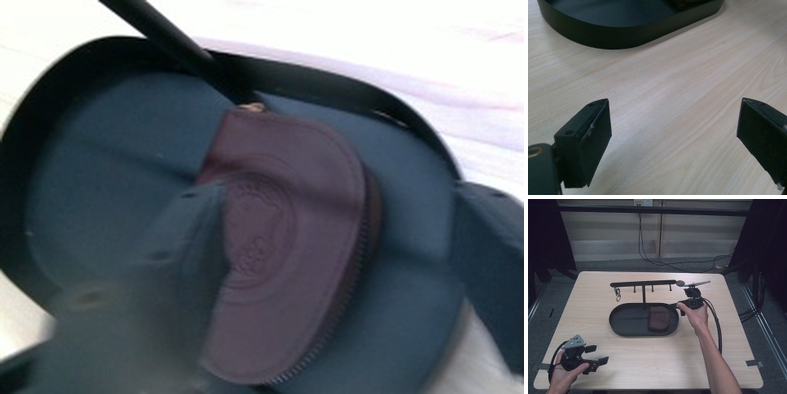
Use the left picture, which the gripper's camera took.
> does the pouch near (x=293, y=239) sit further than 8.4 centimetres away from the lens
Reply YES or NO.
YES
> does point (x=245, y=277) sit further than 10 centimetres away from the lens
Reply YES or NO.
YES
> does point (x=178, y=53) sit further than 40 centimetres away from the lens
Reply YES or NO.
NO
